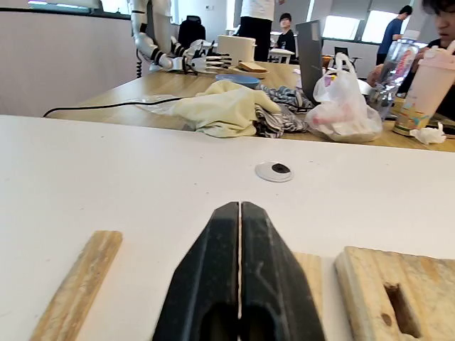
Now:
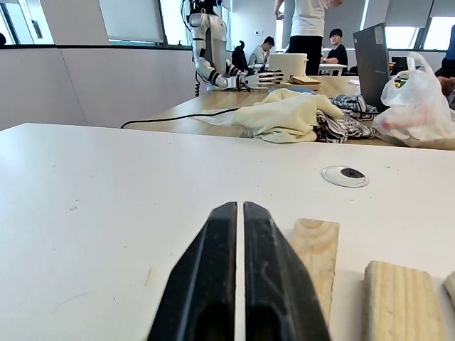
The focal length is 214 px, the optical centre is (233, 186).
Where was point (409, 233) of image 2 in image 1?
[318, 222]
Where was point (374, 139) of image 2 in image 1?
[306, 133]
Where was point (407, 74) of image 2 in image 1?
[335, 73]
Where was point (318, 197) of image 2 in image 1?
[249, 193]
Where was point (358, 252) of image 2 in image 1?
hidden
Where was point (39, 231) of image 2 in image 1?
out of view
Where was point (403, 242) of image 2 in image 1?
[312, 231]
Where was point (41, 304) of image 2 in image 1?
out of view
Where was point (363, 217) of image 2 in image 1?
[284, 210]
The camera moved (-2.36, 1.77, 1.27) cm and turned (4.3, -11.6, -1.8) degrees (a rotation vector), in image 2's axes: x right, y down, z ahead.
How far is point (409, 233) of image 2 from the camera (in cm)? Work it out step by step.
In image 1: (318, 222)
Lens distortion: small
Corrected for the turn = (318, 222) rotated by (-4.3, 11.6, 1.8) degrees = (374, 248)
Shift in x = 374 - 409 = -35 px
Pixels from centre = 374 - 233 = 141 px
Depth = (focal length * move right - pixels from centre * move ahead) / shift = (214 * (-2.36) - 141 * 1.27) / (-35) = (-505.04 - 179.07) / (-35) = -684.11 / (-35) = 19.5 cm
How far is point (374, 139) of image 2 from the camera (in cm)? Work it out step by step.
In image 1: (306, 133)
Lens distortion: small
Corrected for the turn = (306, 133) rotated by (-4.3, 11.6, 1.8) degrees = (359, 149)
Shift in x = 359 - 374 = -15 px
Pixels from centre = 359 - 233 = 126 px
Depth = (focal length * move right - pixels from centre * move ahead) / shift = (214 * (-2.36) - 126 * 1.27) / (-15) = (-505.04 - 160.02) / (-15) = -665.06 / (-15) = 44.3 cm
